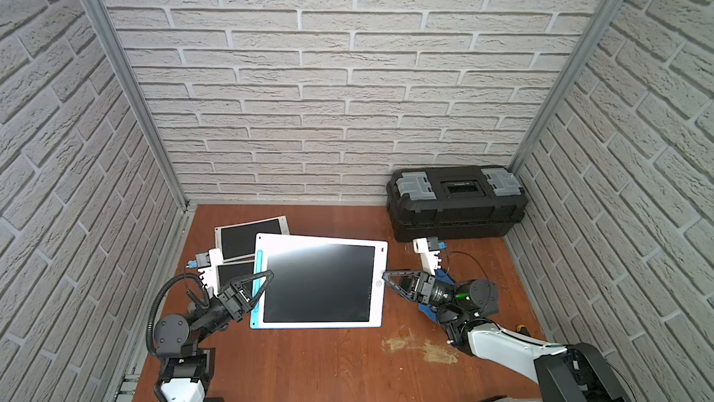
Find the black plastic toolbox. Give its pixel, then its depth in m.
(465, 202), 1.030 m
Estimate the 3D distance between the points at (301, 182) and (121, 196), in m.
0.572
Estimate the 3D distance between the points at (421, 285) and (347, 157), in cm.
60.4
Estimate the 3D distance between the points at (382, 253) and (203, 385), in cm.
43.1
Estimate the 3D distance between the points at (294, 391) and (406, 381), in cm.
28.9
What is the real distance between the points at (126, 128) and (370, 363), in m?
0.932
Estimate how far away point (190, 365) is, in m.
0.583
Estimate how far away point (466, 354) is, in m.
0.663
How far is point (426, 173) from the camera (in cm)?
107.4
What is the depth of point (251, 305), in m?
0.622
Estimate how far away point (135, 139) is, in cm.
96.0
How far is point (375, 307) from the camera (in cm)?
71.2
